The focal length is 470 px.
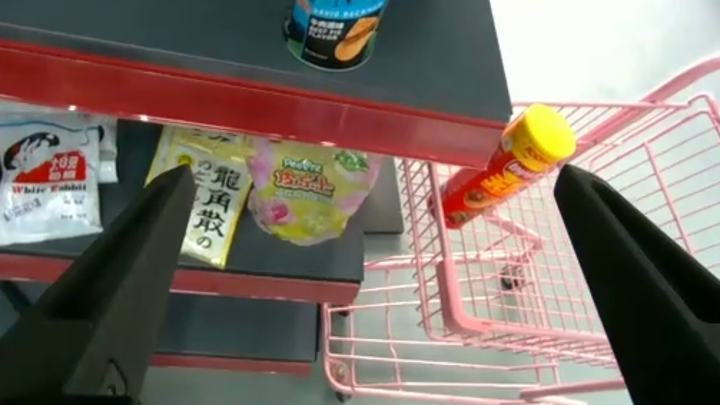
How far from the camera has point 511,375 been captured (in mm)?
1283

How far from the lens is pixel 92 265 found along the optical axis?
8.3cm

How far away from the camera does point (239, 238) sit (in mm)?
691

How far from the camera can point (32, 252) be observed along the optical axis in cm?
61.3

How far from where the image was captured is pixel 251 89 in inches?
12.03

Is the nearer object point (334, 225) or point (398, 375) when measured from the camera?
point (334, 225)

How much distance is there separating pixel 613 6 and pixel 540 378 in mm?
1839

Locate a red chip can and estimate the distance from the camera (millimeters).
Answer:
(507,165), 558 millimeters

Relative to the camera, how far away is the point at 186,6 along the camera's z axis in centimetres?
31.9

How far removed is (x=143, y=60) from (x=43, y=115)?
0.467 metres

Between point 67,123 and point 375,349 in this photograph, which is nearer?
point 67,123

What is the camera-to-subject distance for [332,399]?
3.709 ft

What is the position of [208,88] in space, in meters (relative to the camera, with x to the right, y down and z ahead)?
(-0.099, -0.074, 0.302)

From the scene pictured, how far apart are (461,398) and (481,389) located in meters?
0.172

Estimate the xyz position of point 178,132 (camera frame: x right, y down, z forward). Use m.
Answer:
(-0.279, -0.107, 0.709)

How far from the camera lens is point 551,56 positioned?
6.590ft

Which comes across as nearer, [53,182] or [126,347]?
[126,347]

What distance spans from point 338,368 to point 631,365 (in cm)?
106.5

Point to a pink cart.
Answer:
[467, 324]
